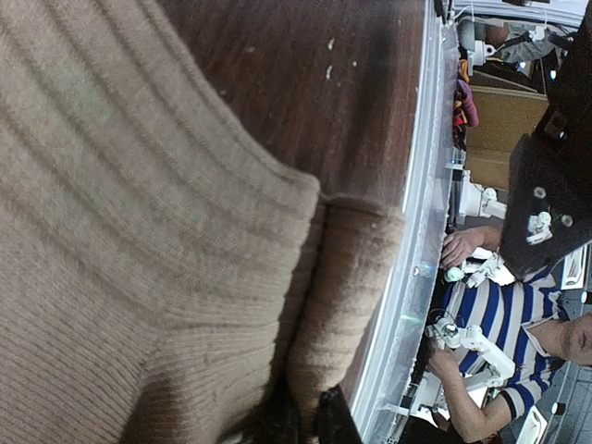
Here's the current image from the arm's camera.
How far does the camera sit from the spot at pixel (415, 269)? approx. 290 millimetres
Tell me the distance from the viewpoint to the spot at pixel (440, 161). approx. 375 millimetres
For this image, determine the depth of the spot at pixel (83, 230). approx. 34 millimetres
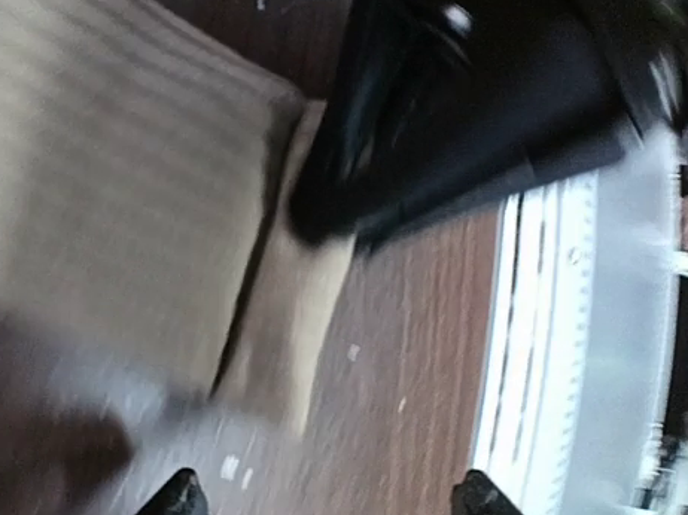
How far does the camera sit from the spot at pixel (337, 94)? approx. 115 millimetres
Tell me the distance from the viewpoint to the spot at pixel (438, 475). approx. 190 millimetres
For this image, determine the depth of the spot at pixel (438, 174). approx. 98 millimetres
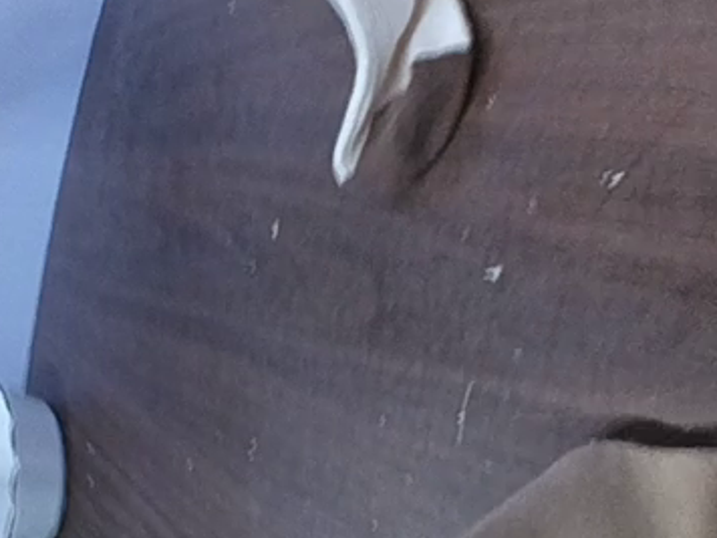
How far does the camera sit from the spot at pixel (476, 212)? approx. 215 millimetres
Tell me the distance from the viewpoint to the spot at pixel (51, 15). approx. 603 millimetres
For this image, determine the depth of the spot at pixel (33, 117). approx. 607 millimetres
